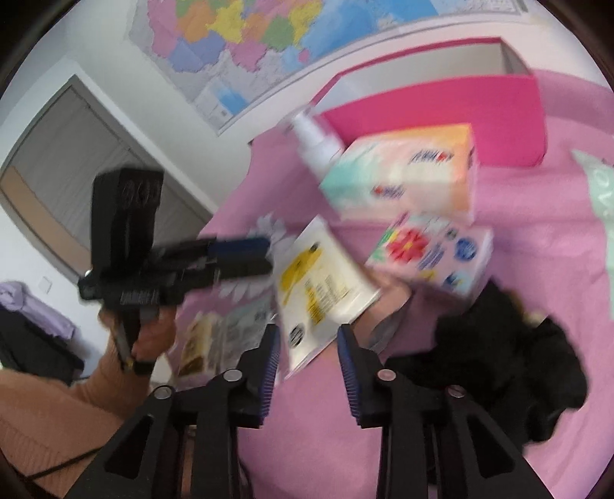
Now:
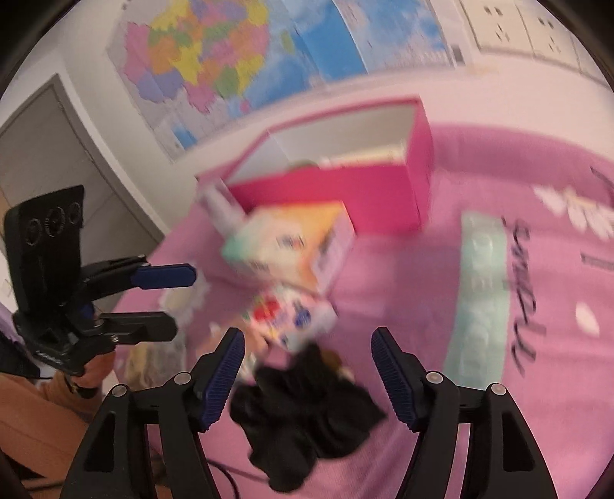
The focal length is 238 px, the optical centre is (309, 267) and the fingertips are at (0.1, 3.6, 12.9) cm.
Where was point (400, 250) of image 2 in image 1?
[537, 178]
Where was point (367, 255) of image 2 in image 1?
[499, 184]
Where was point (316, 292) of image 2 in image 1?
[468, 219]
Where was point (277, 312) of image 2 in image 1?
[426, 244]
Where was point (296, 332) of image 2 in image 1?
[463, 267]
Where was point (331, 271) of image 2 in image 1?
[474, 198]
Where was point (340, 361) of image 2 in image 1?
[518, 301]
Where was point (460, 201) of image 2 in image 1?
[563, 141]
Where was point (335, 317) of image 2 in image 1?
[493, 249]
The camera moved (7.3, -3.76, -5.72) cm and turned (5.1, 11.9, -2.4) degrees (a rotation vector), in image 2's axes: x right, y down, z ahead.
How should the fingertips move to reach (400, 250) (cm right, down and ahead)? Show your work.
Match in image 1: (537, 178)
Lens distortion: too large to triangulate
Depth by eye ≈ 22.3 cm
Right of the camera ≈ 9.1 cm
Down from the camera ≈ -1.7 cm
Offset = (right, down, depth) − fingertips = (9.1, -1.7, 22.3) − (0.1, 3.6, 12.9) = (9.0, -5.3, 9.4) cm
Would the fingertips close on that exact spot? no
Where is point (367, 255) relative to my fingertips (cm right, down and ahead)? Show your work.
Match in image 1: (499, 184)
Lens distortion: too large to triangulate
Depth by eye ≈ 23.8 cm
Right of the camera = (x − centre x) × depth ÷ focal length = (367 − 309) × 23.8 ÷ 238 = 5.8 cm
Down from the camera = (y − centre y) × depth ÷ focal length = (255 − 267) × 23.8 ÷ 238 = -1.2 cm
Offset = (right, down, depth) − fingertips = (5.8, -1.2, 23.8) − (0.1, 3.6, 12.9) = (5.7, -4.8, 10.9) cm
Would the fingertips close on that exact spot? no
